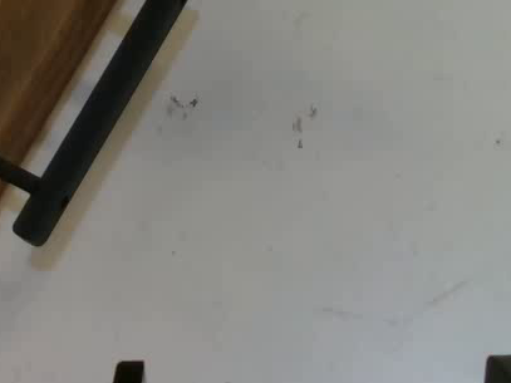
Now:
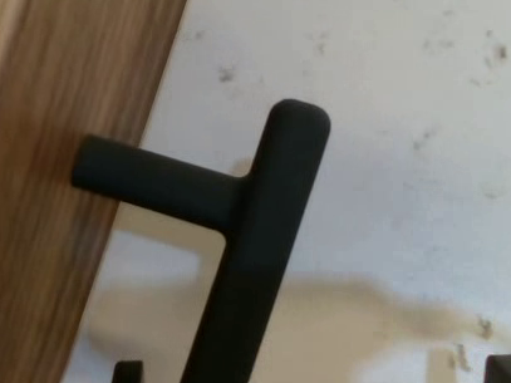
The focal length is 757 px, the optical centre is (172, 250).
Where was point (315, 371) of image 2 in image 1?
[223, 123]
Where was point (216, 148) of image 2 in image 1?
[195, 9]
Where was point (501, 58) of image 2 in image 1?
out of view
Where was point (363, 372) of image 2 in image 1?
[247, 126]
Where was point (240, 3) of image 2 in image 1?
out of view
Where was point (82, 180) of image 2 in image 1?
out of view
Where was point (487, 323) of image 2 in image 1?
[314, 109]
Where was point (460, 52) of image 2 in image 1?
out of view
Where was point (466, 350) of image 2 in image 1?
[301, 121]
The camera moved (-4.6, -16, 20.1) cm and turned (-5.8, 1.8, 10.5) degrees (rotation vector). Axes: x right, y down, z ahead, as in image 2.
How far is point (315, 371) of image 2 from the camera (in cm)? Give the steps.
Same point in image 1: (223, 123)
Lens distortion: small
With the camera's turn undone = (223, 123) rotated by (5.8, -1.8, -10.5) degrees = (169, 38)
Shift in y = 38 - 371 = -333 px
Pixels from centre = 38 - 250 = -212 px
Depth = (focal length * move down - pixels from centre * move ahead) / shift = (757 * (-16) - (-212) * 20.1) / (-333) = (-12112 - (-4261.2)) / (-333) = -7850.8 / (-333) = 23.6 cm
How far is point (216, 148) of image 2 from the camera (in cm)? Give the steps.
Same point in image 1: (195, 9)
Lens distortion: small
With the camera's turn undone = (195, 9) rotated by (5.8, -1.8, -10.5) degrees = (119, -76)
Shift in y = -76 - 148 = -224 px
Pixels from centre = -76 - 250 = -326 px
Depth = (focal length * move down - pixels from centre * move ahead) / shift = (757 * (-16) - (-326) * 20.1) / (-224) = (-12112 - (-6552.6)) / (-224) = -5559.4 / (-224) = 24.8 cm
